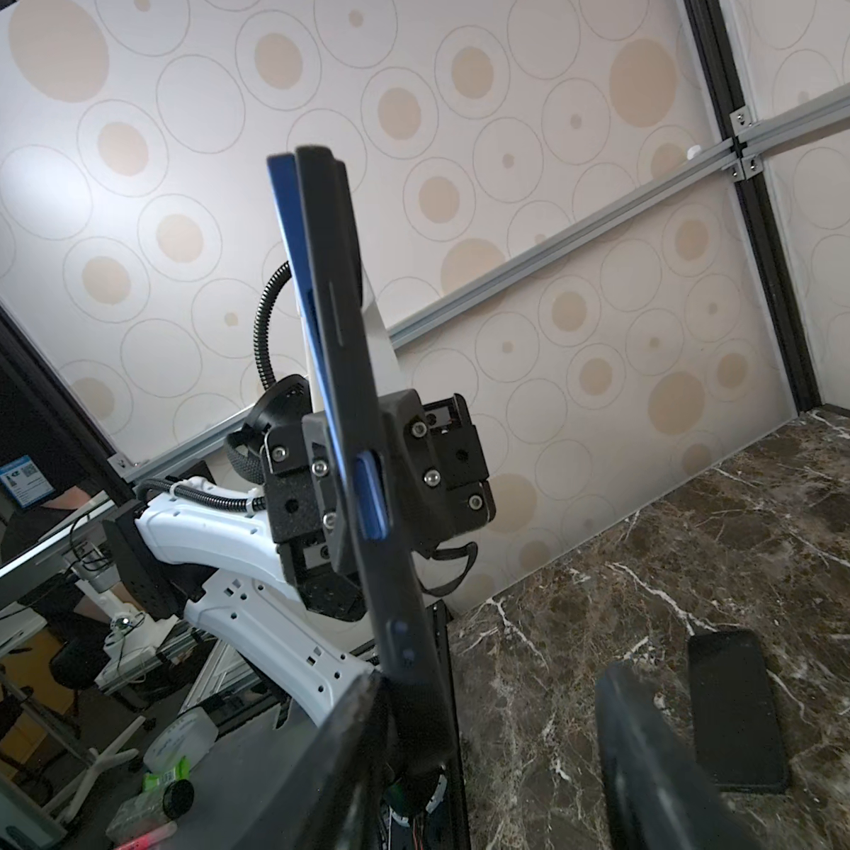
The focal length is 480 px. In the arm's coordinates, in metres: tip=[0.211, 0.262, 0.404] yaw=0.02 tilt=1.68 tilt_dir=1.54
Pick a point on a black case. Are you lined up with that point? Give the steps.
Black case: at (353, 353)
Going straight down, the gripper lands: below the image
Error right in the image ≈ 0.001 m
Error up in the image ≈ 0.022 m
Image right, in the arm's axes = (cos(yaw), sin(yaw)) = (cos(0.02), sin(0.02)) = (1.000, 0.020)
Image up, in the arm's axes = (-sin(yaw), cos(yaw)) = (-0.020, 1.000)
Move = error right × image right + error up × image up = 0.001 × (1.000, 0.020) + 0.022 × (-0.020, 1.000) = (0.001, 0.022) m
Target = tip + move = (0.211, 0.262) + (0.001, 0.022) = (0.212, 0.284) m
Distance to move = √(0.001² + 0.022²) = 0.022 m
Lined up (within 0.02 m)? 0.022 ≥ 0.02, so no
